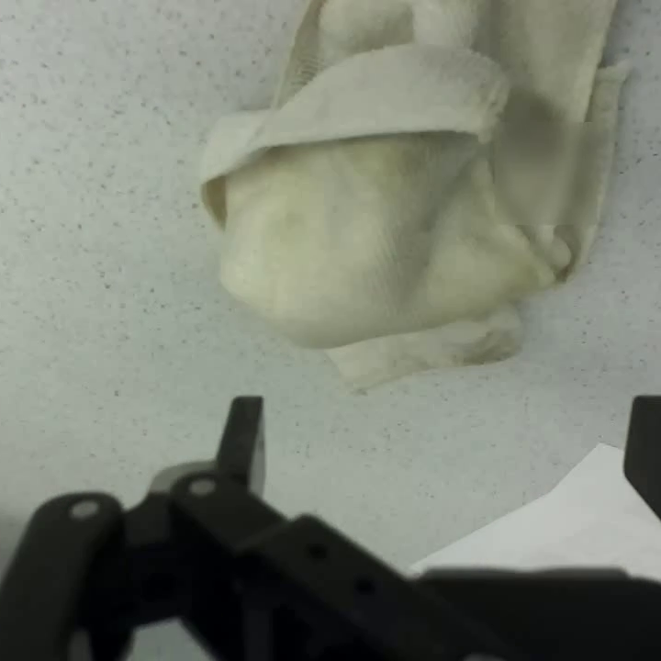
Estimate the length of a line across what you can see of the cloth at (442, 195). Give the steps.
Physical size ≈ 15.7 cm
Edges: (201, 195), (603, 195)
Size in the image = 603 - 201 = 402 px
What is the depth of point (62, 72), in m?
0.24
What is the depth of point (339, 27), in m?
0.22
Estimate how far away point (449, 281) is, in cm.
24.1
